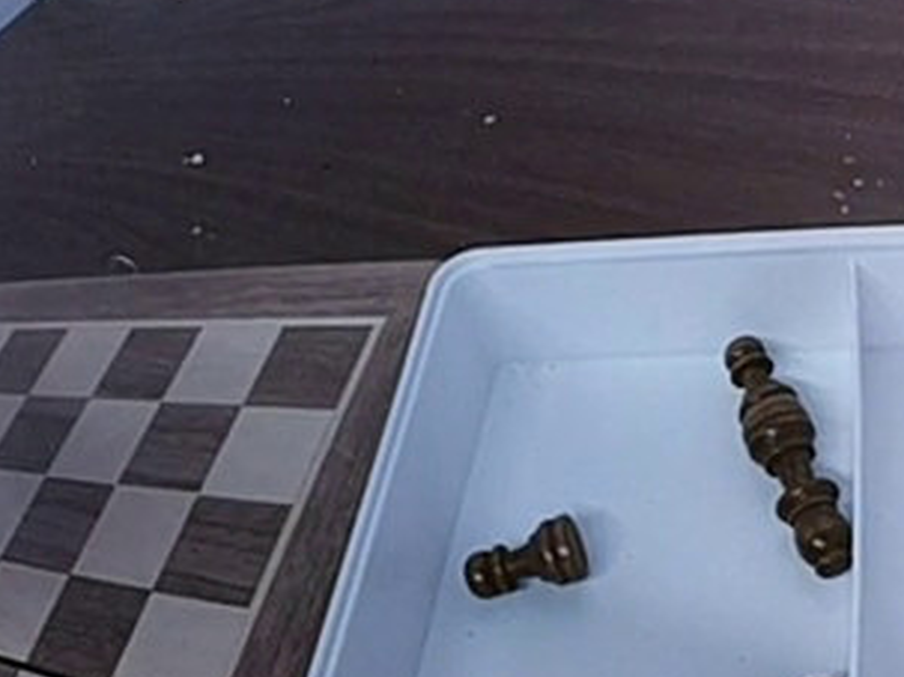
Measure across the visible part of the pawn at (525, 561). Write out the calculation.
Real size ≈ 2.8 cm
Edges: (470, 580), (583, 543)
Size in pixels = √((583 - 470)² + (580 - 543)²) = 119 px
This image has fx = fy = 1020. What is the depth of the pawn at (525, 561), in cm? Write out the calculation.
Depth = focal length · real size / size in pixels = 1020 · 2.8 / 119 = 24.0 cm
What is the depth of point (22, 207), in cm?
45.8
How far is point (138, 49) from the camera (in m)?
0.540
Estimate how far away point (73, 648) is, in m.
0.238
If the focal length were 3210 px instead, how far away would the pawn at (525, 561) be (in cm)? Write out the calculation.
Depth = focal length · real size / size in pixels = 3210 · 2.8 / 119 = 75.5 cm
